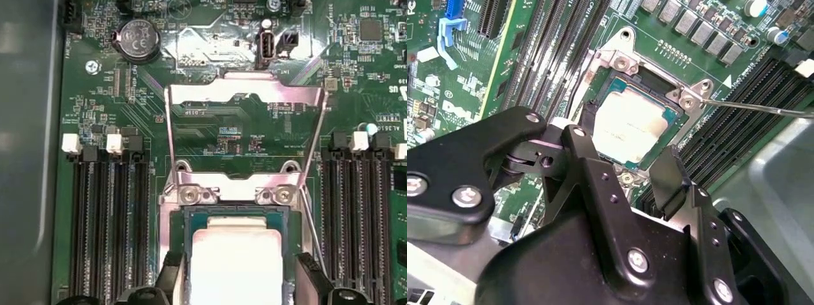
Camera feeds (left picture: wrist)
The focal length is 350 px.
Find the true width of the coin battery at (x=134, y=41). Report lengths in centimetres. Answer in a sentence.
The estimated width of the coin battery at (x=134, y=41) is 2.3 cm.
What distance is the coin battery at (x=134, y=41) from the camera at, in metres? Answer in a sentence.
The depth of the coin battery at (x=134, y=41) is 0.178 m.
